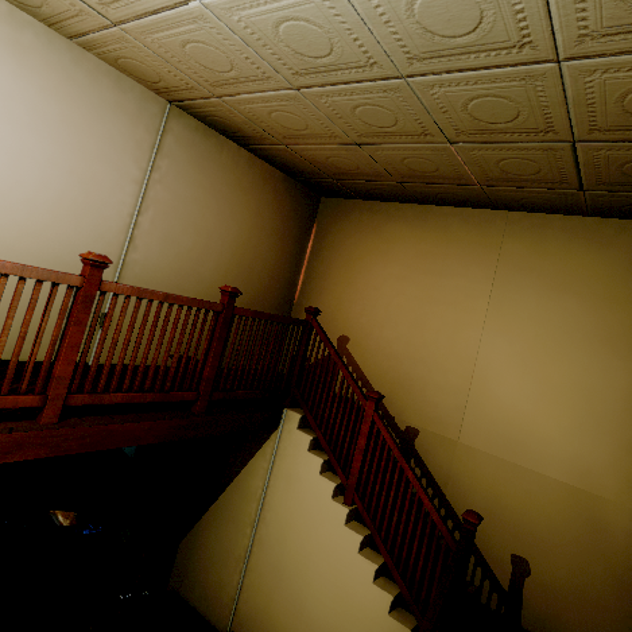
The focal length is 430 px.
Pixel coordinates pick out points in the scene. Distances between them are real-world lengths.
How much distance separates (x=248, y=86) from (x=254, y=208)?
216 centimetres

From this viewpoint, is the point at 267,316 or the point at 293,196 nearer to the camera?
the point at 267,316

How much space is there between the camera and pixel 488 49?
7.51 ft

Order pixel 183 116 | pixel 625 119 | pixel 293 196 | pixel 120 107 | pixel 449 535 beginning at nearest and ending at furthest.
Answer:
pixel 625 119 < pixel 449 535 < pixel 120 107 < pixel 183 116 < pixel 293 196

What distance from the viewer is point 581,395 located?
14.2ft

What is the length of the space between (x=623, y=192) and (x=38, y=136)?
5.15 metres

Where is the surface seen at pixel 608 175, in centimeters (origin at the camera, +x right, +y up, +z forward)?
(251, 120, 339)

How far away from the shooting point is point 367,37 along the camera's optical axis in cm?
250

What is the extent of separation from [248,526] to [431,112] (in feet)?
14.3

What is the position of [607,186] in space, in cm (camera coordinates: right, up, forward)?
(265, 118, 360)

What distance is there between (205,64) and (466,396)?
433 cm

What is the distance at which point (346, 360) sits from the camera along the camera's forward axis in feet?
19.9

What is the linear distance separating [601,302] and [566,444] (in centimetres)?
151

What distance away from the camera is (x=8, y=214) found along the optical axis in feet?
12.2

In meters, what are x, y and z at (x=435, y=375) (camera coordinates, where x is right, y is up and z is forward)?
(1.49, -0.71, 5.28)

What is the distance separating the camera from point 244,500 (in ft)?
15.9

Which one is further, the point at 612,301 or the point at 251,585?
the point at 251,585

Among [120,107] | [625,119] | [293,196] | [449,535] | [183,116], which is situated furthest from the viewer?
[293,196]

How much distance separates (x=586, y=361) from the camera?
4339mm

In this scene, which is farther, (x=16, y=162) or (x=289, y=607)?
(x=289, y=607)

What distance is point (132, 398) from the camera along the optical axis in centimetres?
331

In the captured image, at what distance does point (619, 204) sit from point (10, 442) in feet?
17.0

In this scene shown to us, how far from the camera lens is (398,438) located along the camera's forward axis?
18.0 ft
